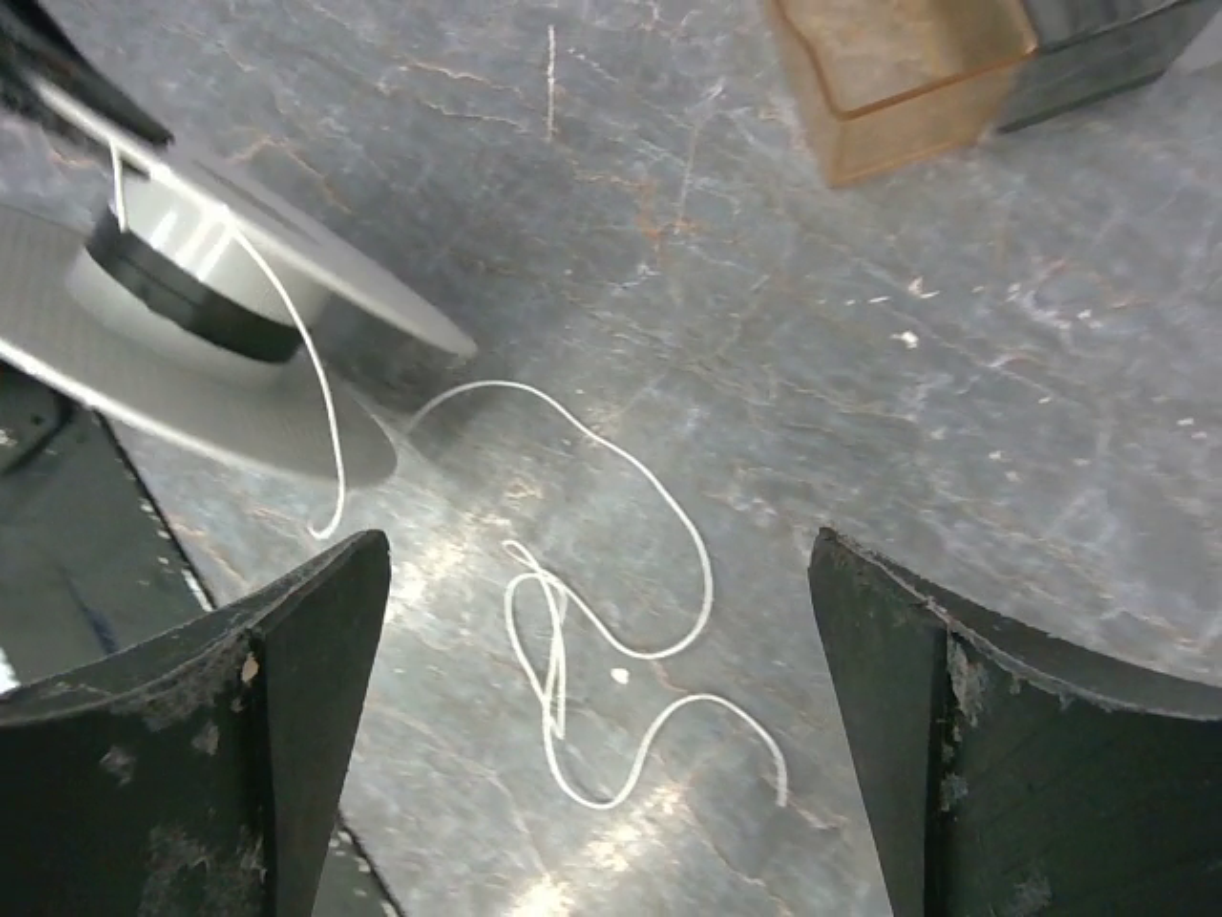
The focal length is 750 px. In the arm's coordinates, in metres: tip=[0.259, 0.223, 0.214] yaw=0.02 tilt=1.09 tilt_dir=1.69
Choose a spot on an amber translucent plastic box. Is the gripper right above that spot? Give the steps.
Amber translucent plastic box: pixel (860, 77)
Spot straight below the gripper: (684, 583)
Offset right in the image: about 0.097 m
Offset up in the image: about 0.244 m
Image right, in the arm's axes = (cos(yaw), sin(yaw)) = (cos(0.02), sin(0.02)) = (1.000, 0.020)
Image up, in the arm's axes = (-sin(yaw), cos(yaw)) = (-0.020, 1.000)
Move = offset right * image right + offset up * image up = 0.097 * (1.000, 0.020) + 0.244 * (-0.020, 1.000) = (0.092, 0.246) m
New position = tip + move = (0.259, 0.223) + (0.092, 0.246) = (0.351, 0.469) m
Distance to move = sqrt(0.092^2 + 0.246^2) = 0.263 m
Lined up (within 0.02 m)? 0.263 >= 0.02, so no
